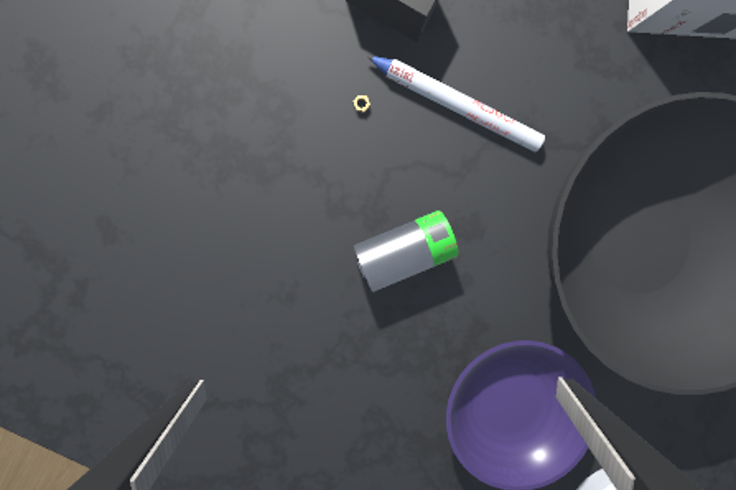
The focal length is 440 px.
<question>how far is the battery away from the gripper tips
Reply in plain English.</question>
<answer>From the fingertips, the distance to the battery comes to 6.9 in.</answer>
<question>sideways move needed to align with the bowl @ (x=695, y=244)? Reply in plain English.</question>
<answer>Centering the tool tip on the bowl @ (x=695, y=244) calls for a sideways translation of 8.9 in right.</answer>
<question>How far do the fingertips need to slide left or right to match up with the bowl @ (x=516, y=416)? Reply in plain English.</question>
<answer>Centering the tool tip on the bowl @ (x=516, y=416) calls for a sideways translation of 3.8 in right.</answer>
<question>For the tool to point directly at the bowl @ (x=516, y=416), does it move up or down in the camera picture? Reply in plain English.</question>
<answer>To be aimed dead at the bowl @ (x=516, y=416), I should move in my camera view down.</answer>
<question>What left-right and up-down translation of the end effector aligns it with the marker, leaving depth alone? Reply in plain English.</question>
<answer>To face the marker head-on, the hand should translate 2.1 in right and 2.9 in up.</answer>
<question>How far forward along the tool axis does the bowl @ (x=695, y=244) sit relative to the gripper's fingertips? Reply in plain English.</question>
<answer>Moving straight along its axis, the tool tip reaches the level of the bowl @ (x=695, y=244) after 8.5 in.</answer>
